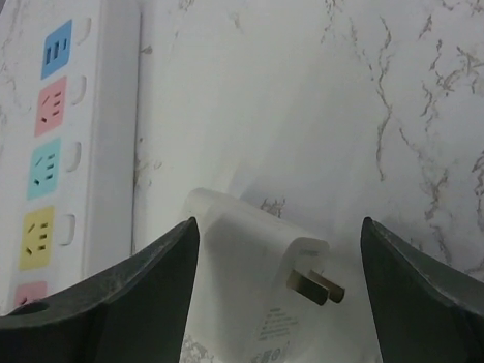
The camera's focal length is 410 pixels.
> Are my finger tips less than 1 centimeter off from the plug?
no
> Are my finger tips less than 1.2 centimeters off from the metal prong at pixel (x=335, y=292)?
no
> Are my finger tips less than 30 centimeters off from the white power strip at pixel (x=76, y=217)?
yes
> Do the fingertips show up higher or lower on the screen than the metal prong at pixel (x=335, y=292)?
higher
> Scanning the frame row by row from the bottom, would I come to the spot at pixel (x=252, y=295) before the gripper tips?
yes
